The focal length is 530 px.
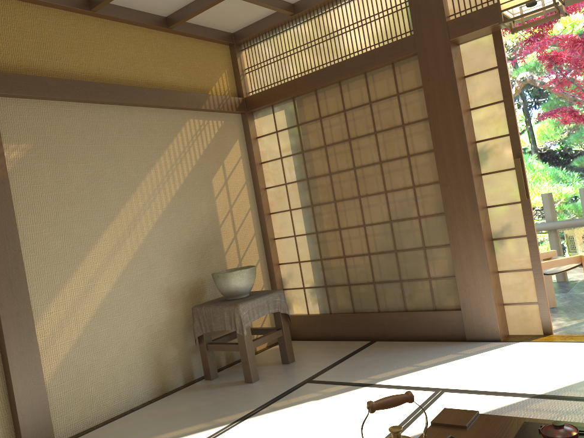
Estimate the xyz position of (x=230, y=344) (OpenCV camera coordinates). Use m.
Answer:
(-0.46, 0.95, 4.02)

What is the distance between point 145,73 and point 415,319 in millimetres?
2964

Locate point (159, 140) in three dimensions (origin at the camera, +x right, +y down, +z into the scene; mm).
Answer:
(-1080, -643, 4366)

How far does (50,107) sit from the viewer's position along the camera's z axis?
3677mm

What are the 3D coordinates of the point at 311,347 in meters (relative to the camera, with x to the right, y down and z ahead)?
(0.17, 1.12, 4.67)

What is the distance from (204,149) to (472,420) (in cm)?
348

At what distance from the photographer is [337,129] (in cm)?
465

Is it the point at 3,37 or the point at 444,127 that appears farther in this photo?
the point at 444,127

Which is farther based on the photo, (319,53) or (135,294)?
(319,53)

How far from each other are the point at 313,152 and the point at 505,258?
6.13ft

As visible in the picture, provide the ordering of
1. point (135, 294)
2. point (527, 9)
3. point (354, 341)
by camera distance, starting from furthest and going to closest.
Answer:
point (354, 341)
point (135, 294)
point (527, 9)

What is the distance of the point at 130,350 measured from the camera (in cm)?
390

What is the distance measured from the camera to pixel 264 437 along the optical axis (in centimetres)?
288

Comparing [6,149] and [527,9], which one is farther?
[6,149]

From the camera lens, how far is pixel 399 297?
14.6ft

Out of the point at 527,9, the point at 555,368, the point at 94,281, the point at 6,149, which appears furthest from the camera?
the point at 94,281

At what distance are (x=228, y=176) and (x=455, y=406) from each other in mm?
2901

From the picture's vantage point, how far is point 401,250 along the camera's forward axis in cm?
438

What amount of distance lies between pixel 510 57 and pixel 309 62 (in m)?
6.00

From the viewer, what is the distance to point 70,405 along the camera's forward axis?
350cm

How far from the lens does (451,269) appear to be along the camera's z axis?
4.15 meters

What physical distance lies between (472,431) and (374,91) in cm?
316

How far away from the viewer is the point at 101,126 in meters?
3.97
